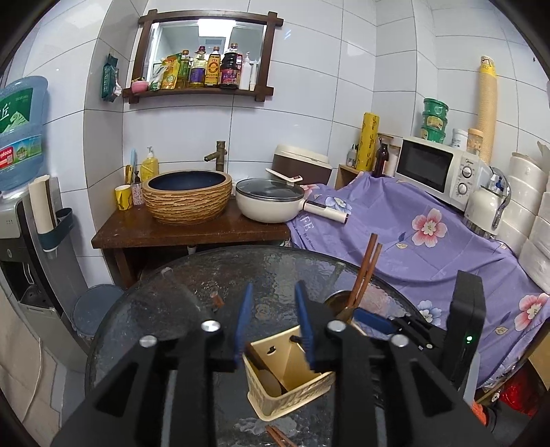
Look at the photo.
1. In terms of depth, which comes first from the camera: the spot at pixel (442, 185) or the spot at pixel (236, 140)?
The spot at pixel (442, 185)
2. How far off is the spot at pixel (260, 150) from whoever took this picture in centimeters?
About 110.0 centimeters
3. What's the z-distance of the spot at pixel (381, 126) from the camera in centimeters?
About 109.3 centimeters
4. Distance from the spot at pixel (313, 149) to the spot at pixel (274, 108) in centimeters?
About 34.5 centimeters
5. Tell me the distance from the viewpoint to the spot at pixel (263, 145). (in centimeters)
About 109.3 centimeters
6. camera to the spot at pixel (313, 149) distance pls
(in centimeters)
About 118.7 centimeters
